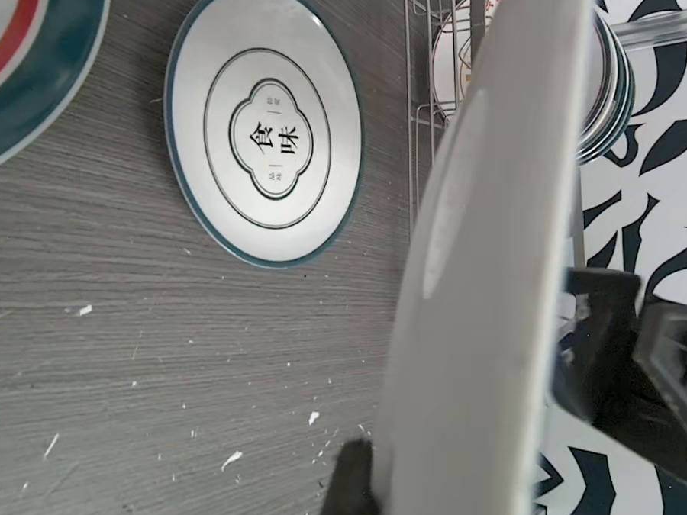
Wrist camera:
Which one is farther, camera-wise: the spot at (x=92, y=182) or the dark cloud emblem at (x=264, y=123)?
The dark cloud emblem at (x=264, y=123).

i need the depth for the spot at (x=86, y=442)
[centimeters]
Roughly 28.1 cm.

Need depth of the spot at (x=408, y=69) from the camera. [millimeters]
The camera is 505 mm from the spot at (x=408, y=69).

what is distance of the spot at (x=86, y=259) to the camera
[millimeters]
Looks like 273 mm.

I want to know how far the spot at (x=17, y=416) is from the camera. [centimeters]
25.6 cm from the camera.

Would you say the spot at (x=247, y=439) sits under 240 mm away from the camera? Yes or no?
No

